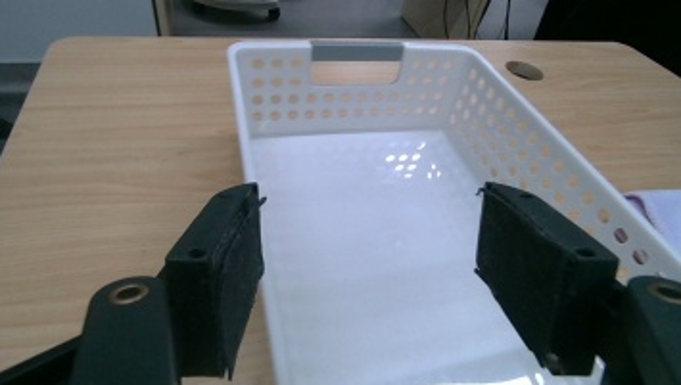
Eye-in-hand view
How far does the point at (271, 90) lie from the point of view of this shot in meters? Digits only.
0.335
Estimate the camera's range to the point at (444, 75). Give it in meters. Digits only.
0.371
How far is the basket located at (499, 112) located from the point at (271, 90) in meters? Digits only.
0.182
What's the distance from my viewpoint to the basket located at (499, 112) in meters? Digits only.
0.330
